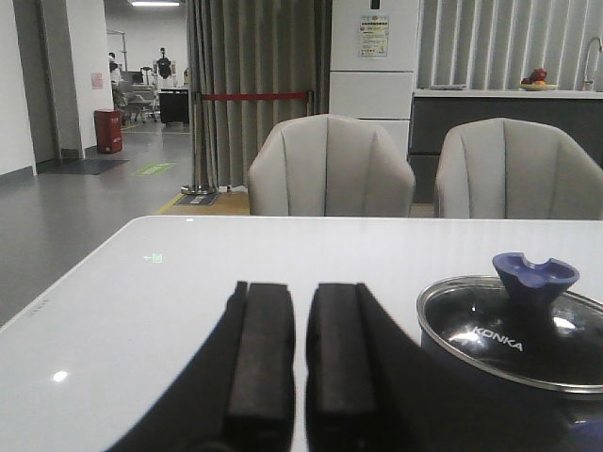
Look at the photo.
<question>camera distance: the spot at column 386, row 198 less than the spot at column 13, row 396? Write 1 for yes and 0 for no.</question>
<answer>0</answer>
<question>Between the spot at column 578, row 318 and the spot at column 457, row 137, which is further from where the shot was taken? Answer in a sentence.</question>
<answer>The farther one is the spot at column 457, row 137.</answer>
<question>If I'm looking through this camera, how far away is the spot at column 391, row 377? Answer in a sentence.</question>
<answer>It's about 0.081 m away.</answer>
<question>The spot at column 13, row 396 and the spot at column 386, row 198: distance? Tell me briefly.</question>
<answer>Around 1.079 m.</answer>
